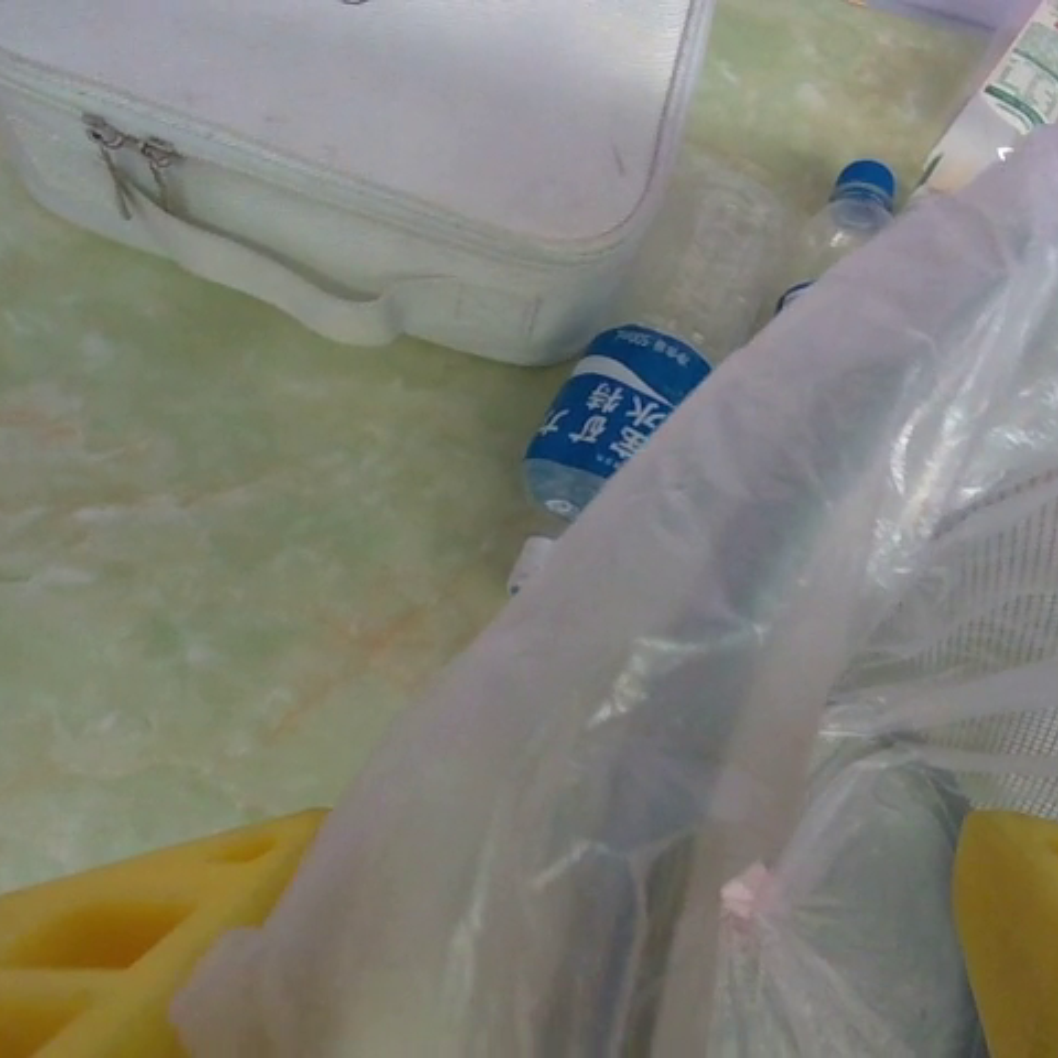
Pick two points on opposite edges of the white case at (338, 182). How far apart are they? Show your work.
Physical size ≈ 24.8 cm
Endpoints: (25, 182), (666, 182)
Size in the image = 666 - 25 = 641 px
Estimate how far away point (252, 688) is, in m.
0.317
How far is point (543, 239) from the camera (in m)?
0.309
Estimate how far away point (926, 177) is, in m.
0.471
